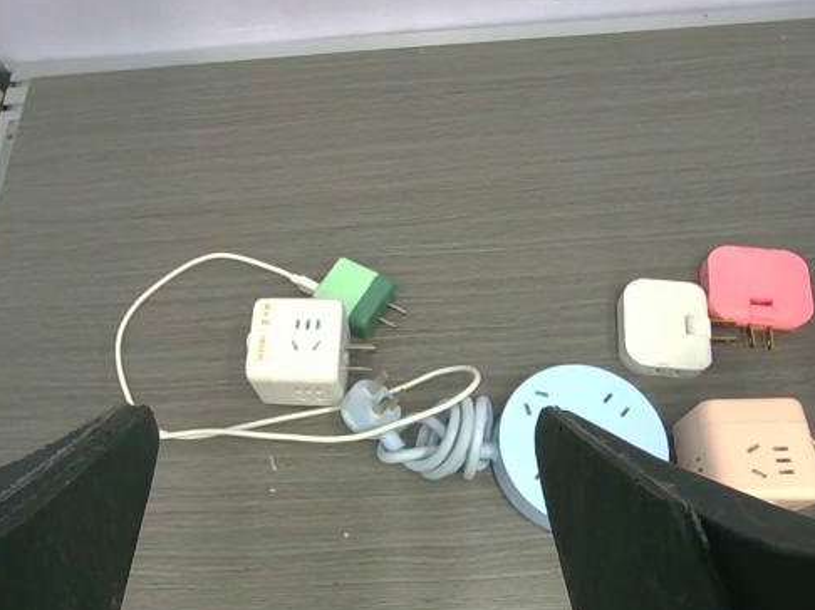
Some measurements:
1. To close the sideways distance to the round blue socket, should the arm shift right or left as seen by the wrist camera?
right
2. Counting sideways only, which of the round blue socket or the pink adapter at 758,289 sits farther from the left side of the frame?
the pink adapter
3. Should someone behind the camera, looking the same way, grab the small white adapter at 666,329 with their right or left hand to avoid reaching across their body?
right
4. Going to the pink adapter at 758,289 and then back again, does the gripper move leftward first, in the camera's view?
no
